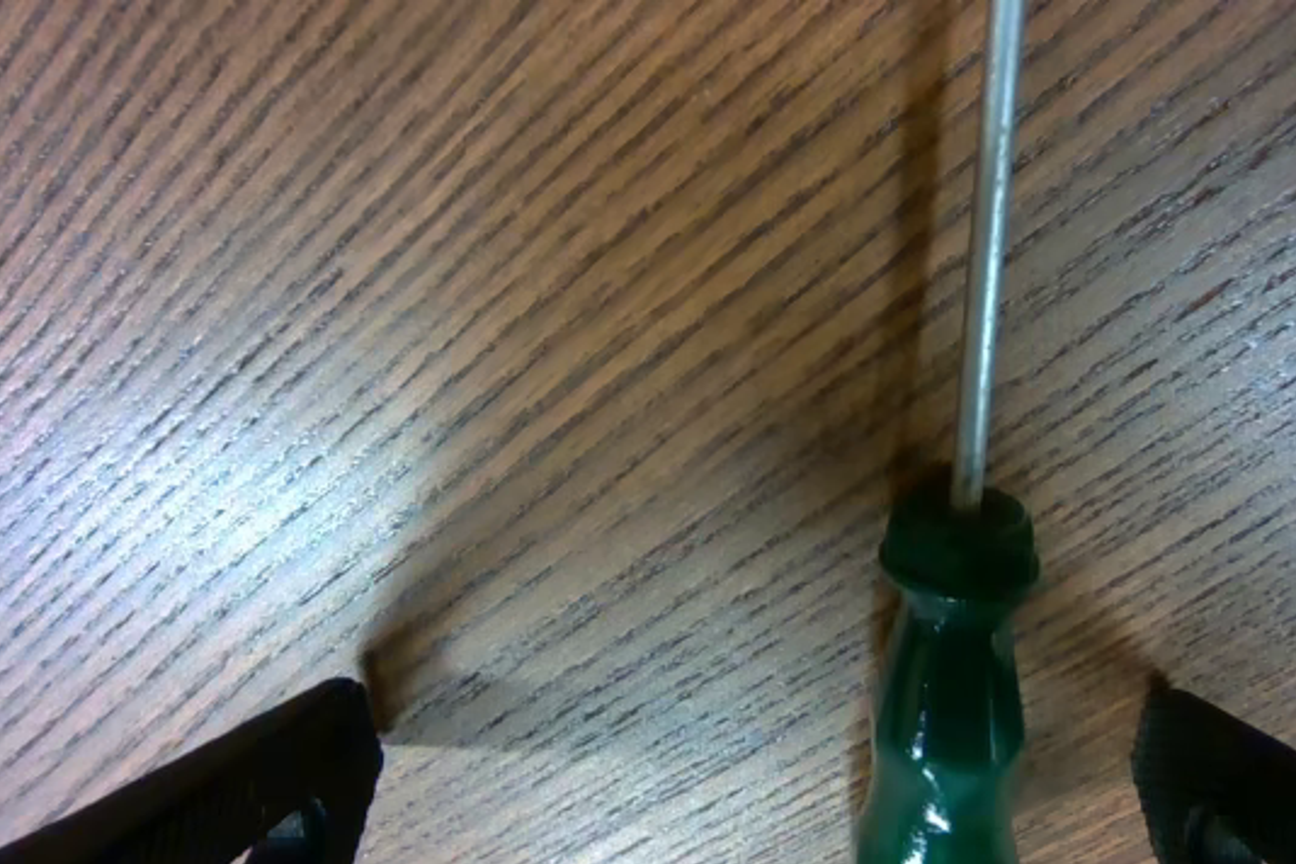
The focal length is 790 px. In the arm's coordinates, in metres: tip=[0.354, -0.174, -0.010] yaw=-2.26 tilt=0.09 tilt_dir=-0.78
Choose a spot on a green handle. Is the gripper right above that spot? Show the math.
Green handle: at (959, 559)
Spot straight below the gripper: (753, 709)
Error right in the picture ≈ 0.020 m
Error up in the picture ≈ 0.027 m
Picture right, in the arm's axes = (cos(yaw), sin(yaw)) = (cos(-2.26), sin(-2.26)) = (-0.636, -0.772)
Picture up, in the arm's axes = (-sin(yaw), cos(yaw)) = (0.772, -0.636)
Move = error right · picture right + error up · picture up = 0.020 · (-0.636, -0.772) + 0.027 · (0.772, -0.636) = (0.008, -0.033) m
New position = tip + move = (0.354, -0.174) + (0.008, -0.033) = (0.362, -0.207) m
Length of the move = √(0.008² + (-0.033)²) = 0.034 m
Lined up (within 0.02 m)? 0.034 ≥ 0.02, so no
